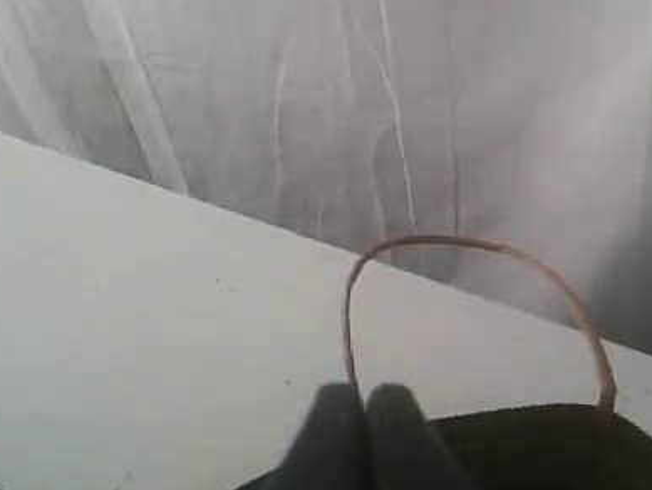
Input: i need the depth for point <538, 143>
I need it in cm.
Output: around 63.1 cm
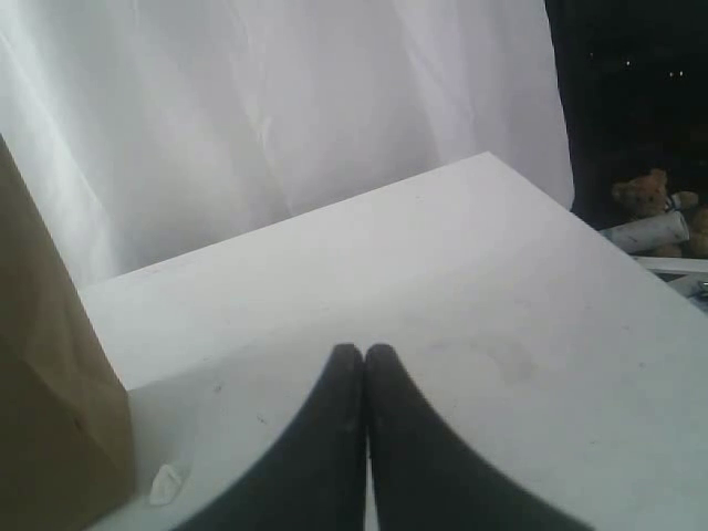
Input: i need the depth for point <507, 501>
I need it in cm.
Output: around 6.2 cm
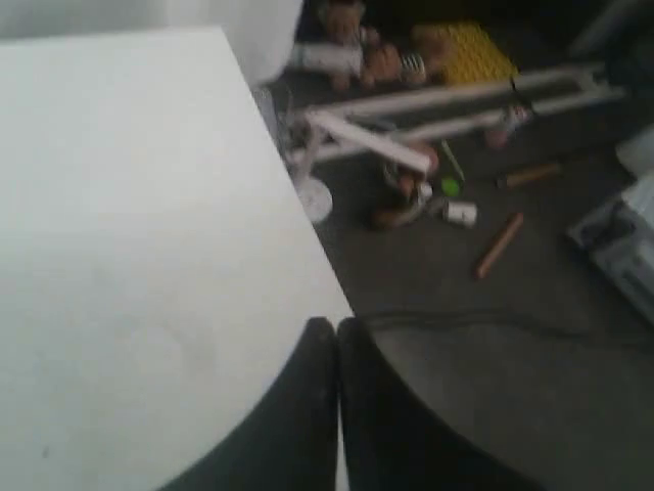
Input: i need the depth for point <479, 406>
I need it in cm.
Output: around 115.9 cm
